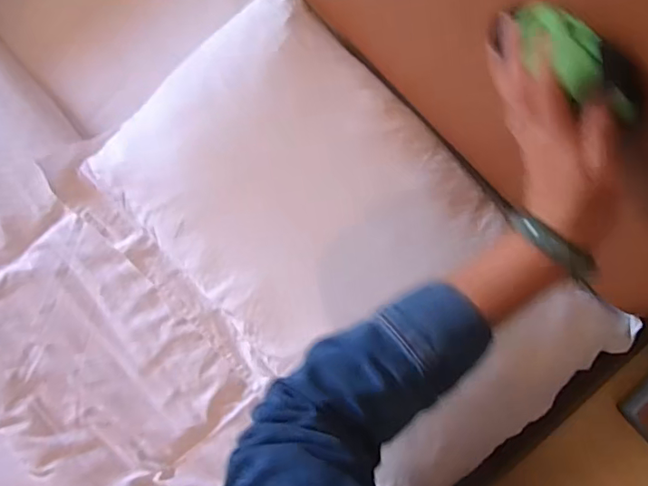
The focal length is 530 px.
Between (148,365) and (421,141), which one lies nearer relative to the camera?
(421,141)

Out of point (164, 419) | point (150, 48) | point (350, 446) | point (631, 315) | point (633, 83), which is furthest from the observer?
point (150, 48)

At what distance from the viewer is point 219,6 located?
918 mm

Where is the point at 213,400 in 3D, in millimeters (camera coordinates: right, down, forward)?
(-153, 224, 781)

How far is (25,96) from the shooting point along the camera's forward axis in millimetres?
927

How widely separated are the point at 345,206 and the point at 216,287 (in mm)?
220

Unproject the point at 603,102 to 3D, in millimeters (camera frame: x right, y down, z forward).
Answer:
(173, -87, 314)

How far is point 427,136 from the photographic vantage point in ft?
2.356

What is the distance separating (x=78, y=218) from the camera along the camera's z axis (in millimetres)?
842

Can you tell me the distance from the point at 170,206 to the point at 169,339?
193mm

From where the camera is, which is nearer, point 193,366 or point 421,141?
point 421,141

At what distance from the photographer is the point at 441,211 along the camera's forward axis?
0.677 m

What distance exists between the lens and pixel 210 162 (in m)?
0.711

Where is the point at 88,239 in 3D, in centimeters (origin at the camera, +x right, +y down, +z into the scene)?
(-34.2, -0.4, 83.6)

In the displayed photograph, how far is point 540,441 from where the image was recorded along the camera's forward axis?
2.317ft

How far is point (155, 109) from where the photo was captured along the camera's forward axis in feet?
2.531

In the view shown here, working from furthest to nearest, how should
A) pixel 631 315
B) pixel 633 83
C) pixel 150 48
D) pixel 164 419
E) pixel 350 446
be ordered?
pixel 150 48 > pixel 164 419 > pixel 631 315 > pixel 350 446 > pixel 633 83

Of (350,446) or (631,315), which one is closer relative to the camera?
(350,446)

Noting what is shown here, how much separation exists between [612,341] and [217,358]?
546 mm

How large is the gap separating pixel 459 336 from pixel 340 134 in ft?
1.292

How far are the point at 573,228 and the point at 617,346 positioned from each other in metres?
0.431

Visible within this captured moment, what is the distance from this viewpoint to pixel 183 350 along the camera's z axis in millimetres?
791

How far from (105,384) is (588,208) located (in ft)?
2.332
